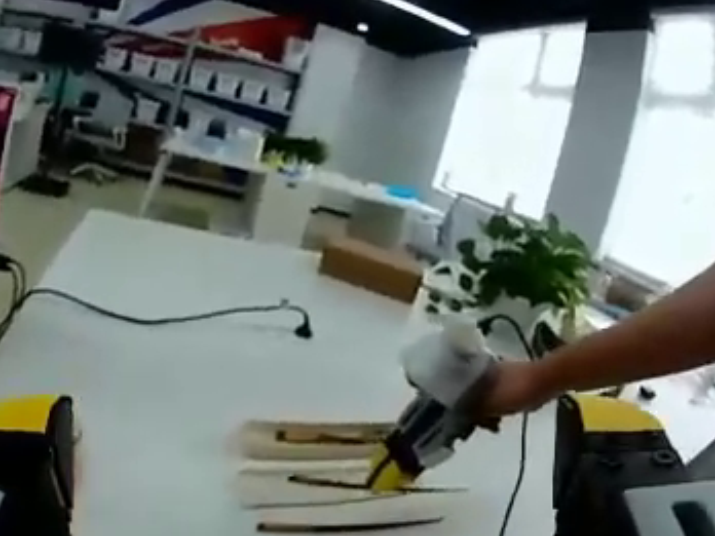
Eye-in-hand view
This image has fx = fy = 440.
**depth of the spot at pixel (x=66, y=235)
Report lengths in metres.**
2.700 m

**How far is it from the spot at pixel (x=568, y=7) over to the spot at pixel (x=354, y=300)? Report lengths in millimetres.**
3678 mm

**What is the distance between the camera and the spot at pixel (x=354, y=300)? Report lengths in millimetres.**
1146 mm

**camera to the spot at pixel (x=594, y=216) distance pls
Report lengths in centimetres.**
277.4 cm

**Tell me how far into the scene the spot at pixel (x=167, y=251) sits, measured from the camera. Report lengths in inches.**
41.4 in

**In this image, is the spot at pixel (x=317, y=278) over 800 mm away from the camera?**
Yes

